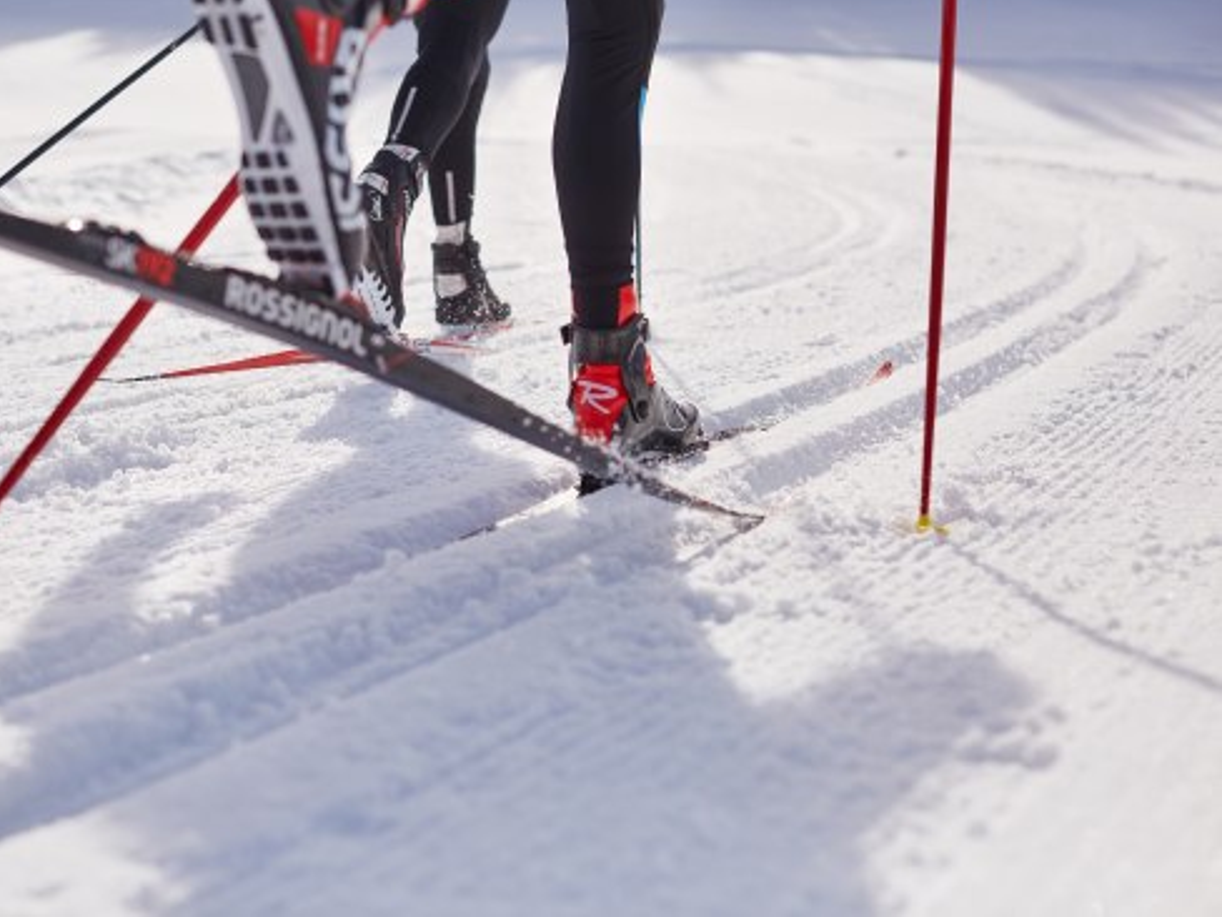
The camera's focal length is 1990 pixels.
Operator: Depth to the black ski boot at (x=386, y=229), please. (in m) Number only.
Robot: 3.10
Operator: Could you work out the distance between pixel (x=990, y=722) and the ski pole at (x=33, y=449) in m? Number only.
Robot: 1.11
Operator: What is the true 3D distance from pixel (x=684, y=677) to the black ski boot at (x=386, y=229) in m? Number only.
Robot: 1.13
